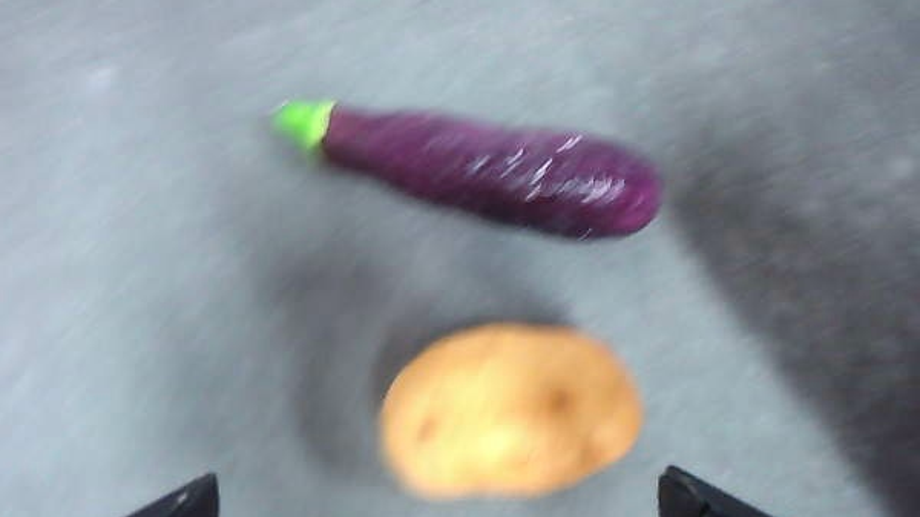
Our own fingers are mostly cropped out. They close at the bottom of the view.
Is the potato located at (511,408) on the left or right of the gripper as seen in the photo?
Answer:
right
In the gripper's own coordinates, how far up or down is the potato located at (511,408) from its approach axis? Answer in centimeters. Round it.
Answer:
Shift 3 cm down.
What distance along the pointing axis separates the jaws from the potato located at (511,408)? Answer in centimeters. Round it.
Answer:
10 cm ahead.
